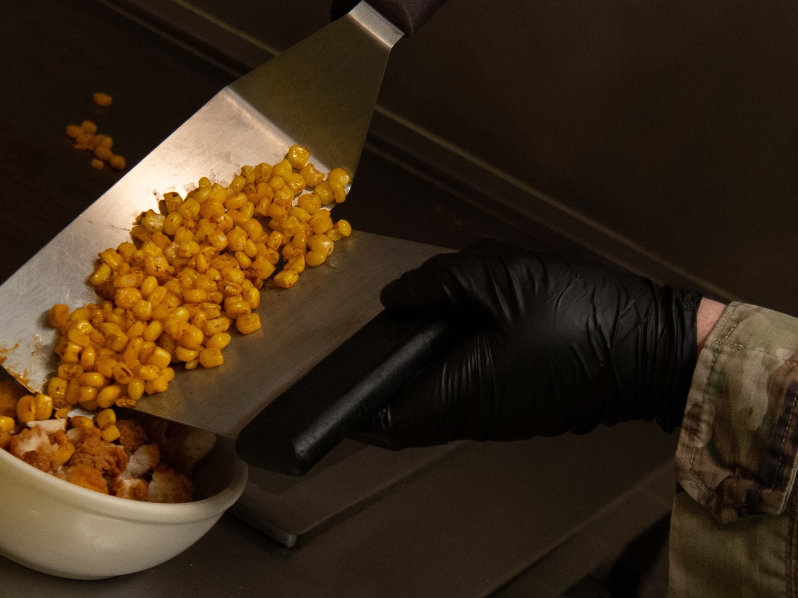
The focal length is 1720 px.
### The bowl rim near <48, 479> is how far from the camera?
67.1 centimetres

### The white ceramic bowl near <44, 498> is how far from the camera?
67.8 centimetres

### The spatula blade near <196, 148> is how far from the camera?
85.5 centimetres

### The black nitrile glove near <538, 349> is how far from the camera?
76.5 centimetres

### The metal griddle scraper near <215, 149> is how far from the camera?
86.2 centimetres

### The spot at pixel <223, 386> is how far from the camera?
75.5 centimetres

